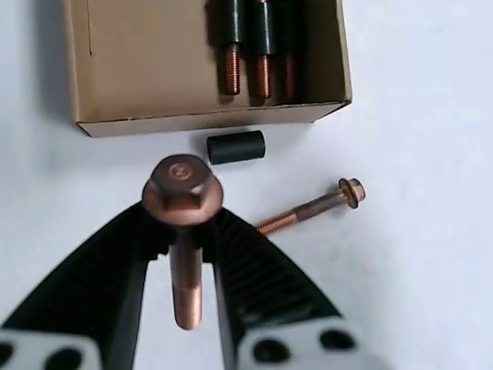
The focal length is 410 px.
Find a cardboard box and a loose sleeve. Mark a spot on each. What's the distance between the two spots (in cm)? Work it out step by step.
Cardboard box: pixel (148, 22), depth: about 29.4 cm
Loose sleeve: pixel (236, 149), depth: about 26.9 cm
Offset in the image plane: about 10.9 cm
Depth offset = 29.4 - 26.9 = 2.5 cm
Distance = sqrt(offset in the image plane^2 + depth offset^2) = sqrt(10.9^2 + 2.5^2) = 11.2 cm
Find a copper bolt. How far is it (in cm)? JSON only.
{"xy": [185, 275], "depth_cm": 13.3}
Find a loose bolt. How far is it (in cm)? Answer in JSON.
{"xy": [312, 205], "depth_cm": 27.9}
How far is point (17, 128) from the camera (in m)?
0.275
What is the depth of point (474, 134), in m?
0.307
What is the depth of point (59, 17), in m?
0.292
